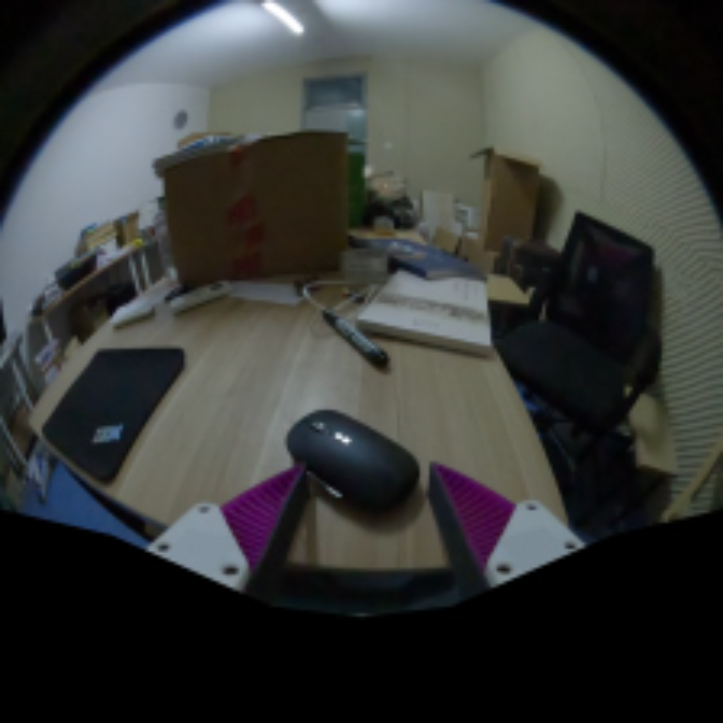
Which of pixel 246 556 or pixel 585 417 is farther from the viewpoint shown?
pixel 585 417

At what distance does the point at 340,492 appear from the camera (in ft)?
0.568

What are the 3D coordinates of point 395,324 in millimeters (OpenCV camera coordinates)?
(42, -45, 349)

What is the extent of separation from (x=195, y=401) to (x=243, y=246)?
0.390 metres

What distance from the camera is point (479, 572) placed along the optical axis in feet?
0.207

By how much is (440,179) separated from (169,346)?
3632 mm

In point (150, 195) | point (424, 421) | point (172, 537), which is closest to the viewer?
point (172, 537)

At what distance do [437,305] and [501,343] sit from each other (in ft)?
1.794

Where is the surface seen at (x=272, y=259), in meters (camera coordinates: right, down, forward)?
(-0.186, -0.211, 0.544)

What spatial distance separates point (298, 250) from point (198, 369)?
341 mm

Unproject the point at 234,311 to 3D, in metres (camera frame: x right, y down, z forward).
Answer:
(-0.213, -0.082, 0.432)

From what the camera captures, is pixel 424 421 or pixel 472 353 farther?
pixel 472 353

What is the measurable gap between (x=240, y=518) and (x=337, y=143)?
0.570m

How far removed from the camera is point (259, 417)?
245 millimetres

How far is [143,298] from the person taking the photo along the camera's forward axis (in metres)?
0.543

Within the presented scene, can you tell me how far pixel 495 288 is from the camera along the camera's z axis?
4.310 feet

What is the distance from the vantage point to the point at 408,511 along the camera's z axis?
0.174m

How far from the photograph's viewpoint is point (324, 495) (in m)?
0.185

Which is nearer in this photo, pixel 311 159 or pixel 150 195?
pixel 311 159

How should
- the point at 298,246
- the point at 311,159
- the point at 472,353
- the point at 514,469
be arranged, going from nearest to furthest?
the point at 514,469 → the point at 472,353 → the point at 311,159 → the point at 298,246

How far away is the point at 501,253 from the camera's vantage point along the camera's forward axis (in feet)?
5.150

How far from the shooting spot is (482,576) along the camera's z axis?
6.1cm

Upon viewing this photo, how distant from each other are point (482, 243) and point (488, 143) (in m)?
1.908
